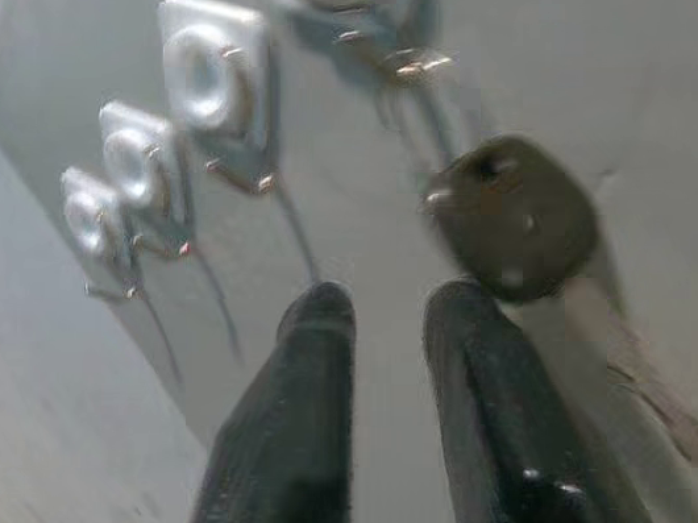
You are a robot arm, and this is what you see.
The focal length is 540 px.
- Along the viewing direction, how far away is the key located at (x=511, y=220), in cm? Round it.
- About 11 cm
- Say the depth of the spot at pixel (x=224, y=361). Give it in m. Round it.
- About 0.25 m
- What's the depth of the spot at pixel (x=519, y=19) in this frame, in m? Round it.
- About 0.11 m
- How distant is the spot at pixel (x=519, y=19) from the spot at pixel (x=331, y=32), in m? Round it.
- About 0.05 m
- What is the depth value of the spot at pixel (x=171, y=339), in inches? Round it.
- About 11 in
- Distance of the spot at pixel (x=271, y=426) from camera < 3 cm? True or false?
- False
